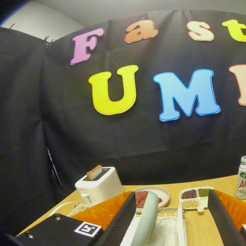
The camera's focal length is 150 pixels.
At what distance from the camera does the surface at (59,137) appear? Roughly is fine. around 963 mm
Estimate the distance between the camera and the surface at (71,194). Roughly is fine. around 717 mm
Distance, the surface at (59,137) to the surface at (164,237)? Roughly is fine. around 895 mm
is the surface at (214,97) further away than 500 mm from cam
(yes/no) yes
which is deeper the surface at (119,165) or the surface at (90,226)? the surface at (119,165)
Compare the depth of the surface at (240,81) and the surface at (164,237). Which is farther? the surface at (240,81)
